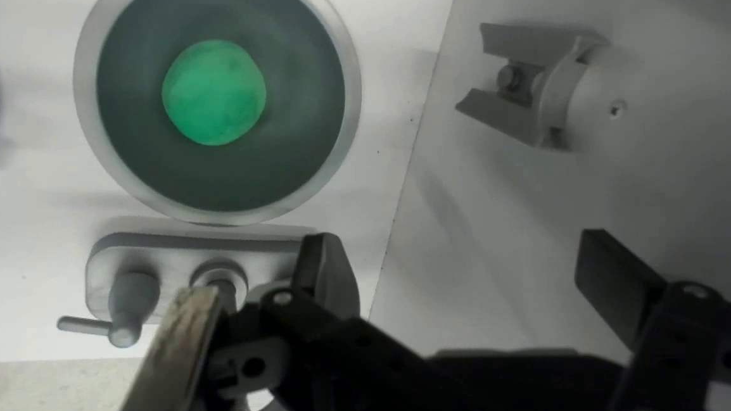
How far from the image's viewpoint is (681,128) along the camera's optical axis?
0.141 m

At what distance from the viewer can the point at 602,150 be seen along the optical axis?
169 mm

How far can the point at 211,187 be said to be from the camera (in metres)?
0.309

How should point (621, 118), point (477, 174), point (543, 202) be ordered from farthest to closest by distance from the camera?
1. point (477, 174)
2. point (543, 202)
3. point (621, 118)

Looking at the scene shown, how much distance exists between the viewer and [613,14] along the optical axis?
0.552ft

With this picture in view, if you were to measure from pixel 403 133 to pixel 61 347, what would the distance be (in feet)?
0.916

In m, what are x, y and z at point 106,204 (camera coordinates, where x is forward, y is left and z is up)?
(0.294, 0.162, 0.001)

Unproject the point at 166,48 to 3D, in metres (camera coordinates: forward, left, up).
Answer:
(0.274, 0.117, 0.092)

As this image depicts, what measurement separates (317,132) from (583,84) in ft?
0.574

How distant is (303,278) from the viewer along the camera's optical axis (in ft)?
0.416

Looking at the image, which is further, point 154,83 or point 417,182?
point 417,182

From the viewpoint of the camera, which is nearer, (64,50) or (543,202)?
(543,202)

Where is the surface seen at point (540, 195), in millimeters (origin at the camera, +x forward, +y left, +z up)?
(200, -75, 4)

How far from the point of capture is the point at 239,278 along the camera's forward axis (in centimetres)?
31.5

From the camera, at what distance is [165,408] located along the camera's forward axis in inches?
3.20

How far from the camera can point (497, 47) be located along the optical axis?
0.714ft

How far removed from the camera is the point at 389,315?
13.61 inches

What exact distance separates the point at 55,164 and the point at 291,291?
233mm

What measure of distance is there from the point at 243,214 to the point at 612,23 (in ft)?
0.775

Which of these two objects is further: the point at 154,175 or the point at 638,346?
the point at 154,175

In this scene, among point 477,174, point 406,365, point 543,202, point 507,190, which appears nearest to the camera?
point 406,365

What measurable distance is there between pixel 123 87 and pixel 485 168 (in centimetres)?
21.3

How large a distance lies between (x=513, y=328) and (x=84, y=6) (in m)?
0.274
